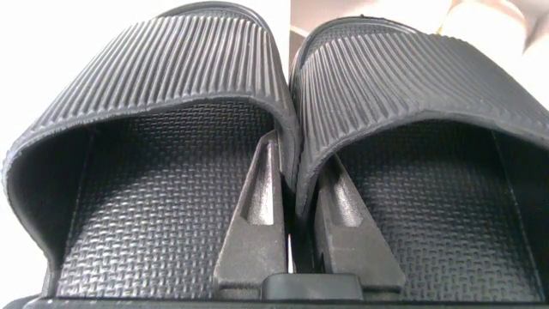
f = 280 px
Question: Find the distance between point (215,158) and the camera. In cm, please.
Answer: 16.2 cm

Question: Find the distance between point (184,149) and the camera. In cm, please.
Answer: 16.3 cm

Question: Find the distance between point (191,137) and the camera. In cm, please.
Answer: 16.5 cm

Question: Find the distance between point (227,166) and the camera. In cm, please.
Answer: 15.9 cm

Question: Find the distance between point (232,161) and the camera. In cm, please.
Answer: 16.0 cm

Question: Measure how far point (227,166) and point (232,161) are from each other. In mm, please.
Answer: 4 mm

